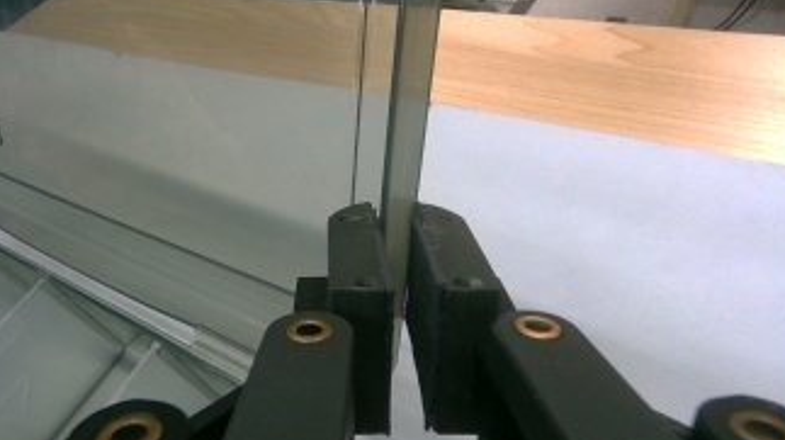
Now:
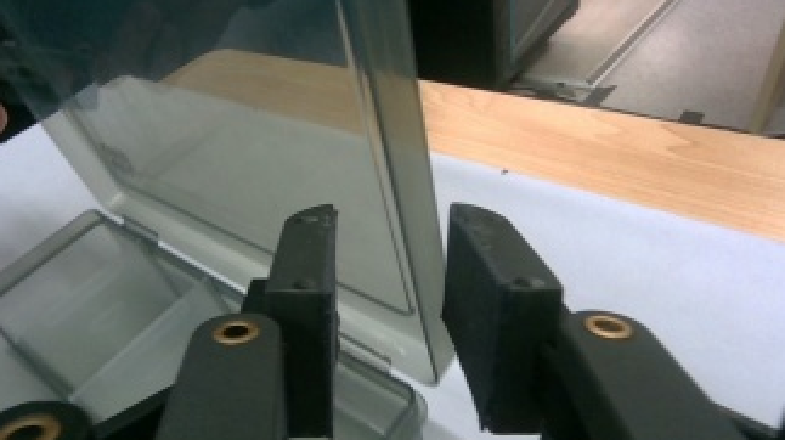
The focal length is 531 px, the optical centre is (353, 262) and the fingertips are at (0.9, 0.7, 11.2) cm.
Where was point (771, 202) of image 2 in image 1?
[745, 112]
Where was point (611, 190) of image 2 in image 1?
[556, 115]
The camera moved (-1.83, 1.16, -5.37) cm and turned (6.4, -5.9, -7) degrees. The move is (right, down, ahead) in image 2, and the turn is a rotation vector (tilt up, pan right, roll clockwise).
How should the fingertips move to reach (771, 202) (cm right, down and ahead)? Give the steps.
In image 1: (745, 112)
Lens distortion: small
Corrected for the turn = (745, 112) rotated by (-6.4, 5.9, 7) degrees = (840, 219)
Parallax in x = 840 - 771 = 69 px
Pixels from centre = 840 - 353 = 487 px
Depth = (focal length * move right - pixels from centre * move ahead) / parallax = (531 * (-1.83) - 487 * (-5.37)) / 69 = (-971.73 - (-2615.19)) / 69 = 1643.46 / 69 = 23.8 cm
Right of the camera ~ 18.9 cm
Down from the camera ~ -2.7 cm
Offset = (right, down, depth) - fingertips = (18.9, -2.7, 23.8) - (0.9, 0.7, 11.2) = (18.0, -3.4, 12.6) cm
Between the fingers? no
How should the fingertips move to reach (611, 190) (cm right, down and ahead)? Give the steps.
In image 1: (556, 115)
Lens distortion: small
Corrected for the turn = (556, 115) rotated by (-6.4, 5.9, 7) degrees = (630, 201)
Parallax in x = 630 - 611 = 19 px
Pixels from centre = 630 - 353 = 277 px
Depth = (focal length * move right - pixels from centre * move ahead) / parallax = (531 * (-1.83) - 277 * (-5.37)) / 19 = (-971.73 - (-1487.49)) / 19 = 515.76 / 19 = 27.1 cm
Right of the camera = (x - centre x) * depth / focal length = (611 - 353) * 27.1 / 531 = 13.2 cm
Down from the camera = (y - centre y) * depth / focal length = (190 - 262) * 27.1 / 531 = -3.7 cm
Offset = (right, down, depth) - fingertips = (13.2, -3.7, 27.1) - (0.9, 0.7, 11.2) = (12.3, -4.4, 15.9) cm
Between the fingers? no
